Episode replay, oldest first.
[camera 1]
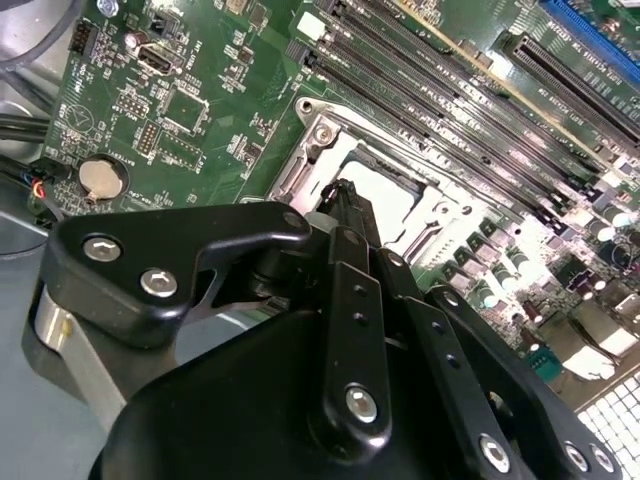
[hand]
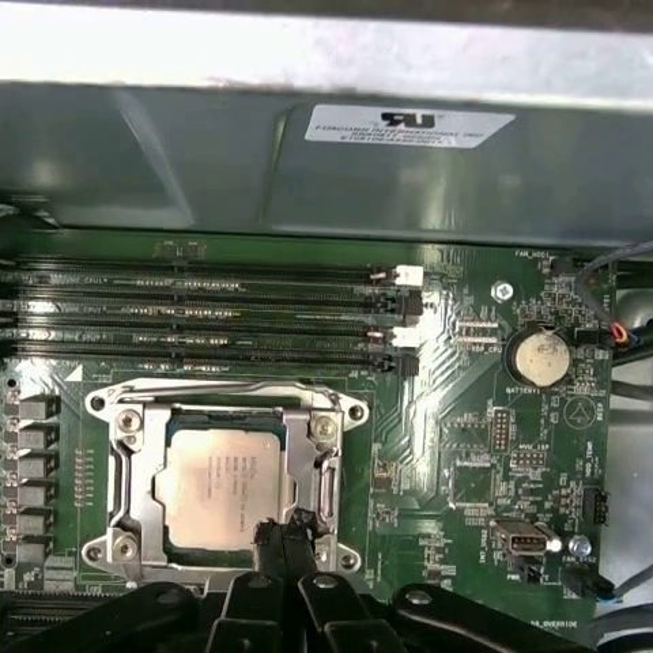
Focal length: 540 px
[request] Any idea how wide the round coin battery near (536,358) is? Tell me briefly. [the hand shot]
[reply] I'd put it at 0.9 in.
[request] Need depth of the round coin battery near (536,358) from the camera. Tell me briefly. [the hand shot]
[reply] 7.7 in, roughly.
